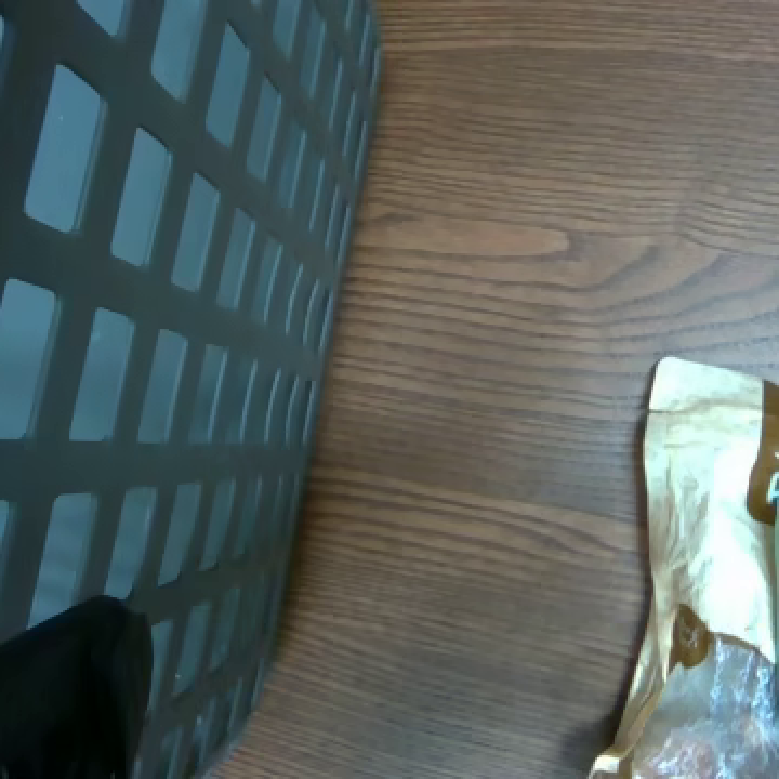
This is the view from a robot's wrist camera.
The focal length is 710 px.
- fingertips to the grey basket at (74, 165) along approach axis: 54 mm.
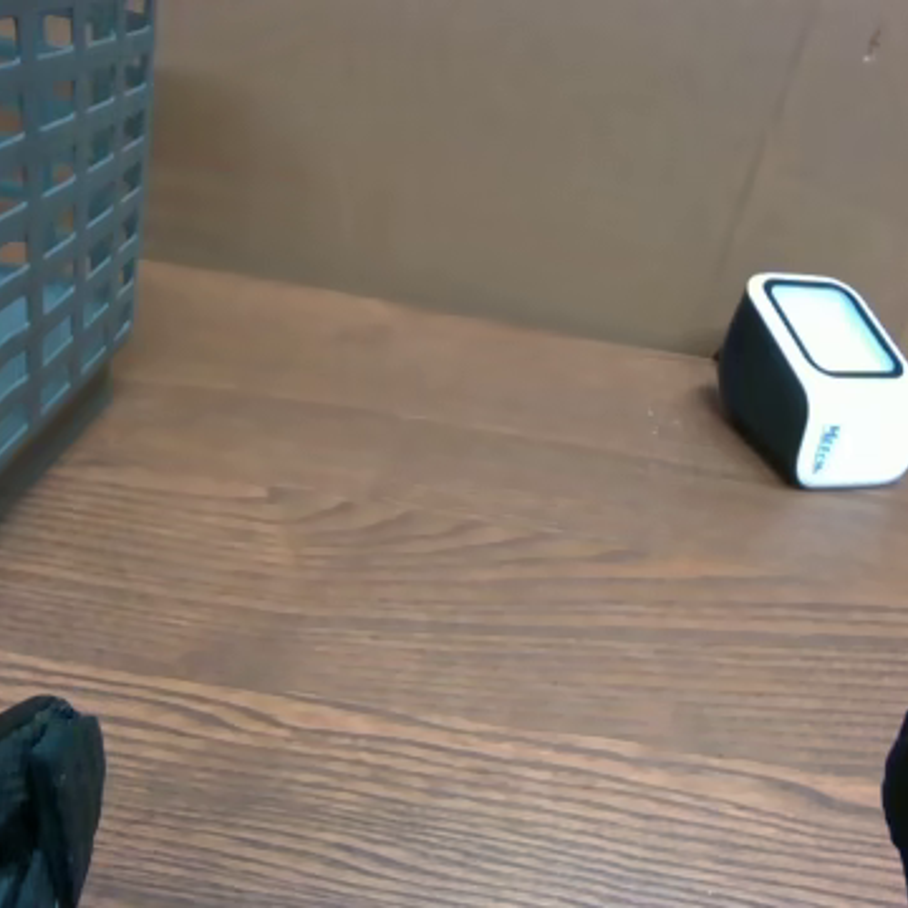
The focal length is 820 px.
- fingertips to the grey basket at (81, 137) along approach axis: 260 mm.
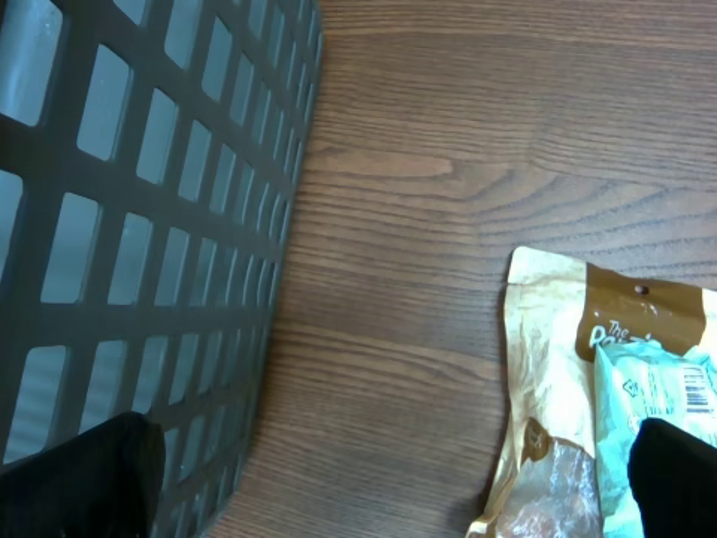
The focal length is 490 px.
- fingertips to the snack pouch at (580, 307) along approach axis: 165 mm.
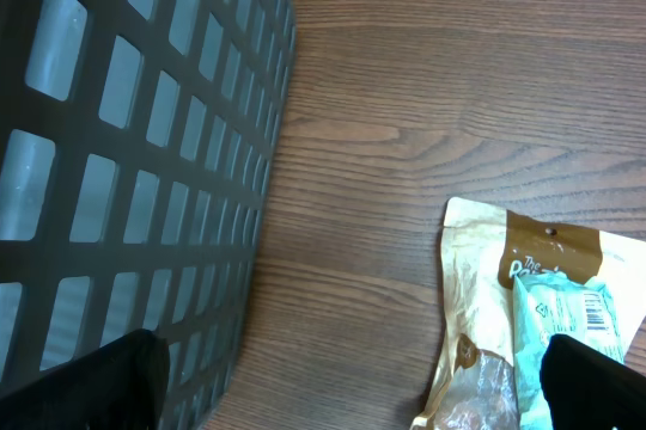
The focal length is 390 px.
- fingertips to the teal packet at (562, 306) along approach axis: 125 mm.
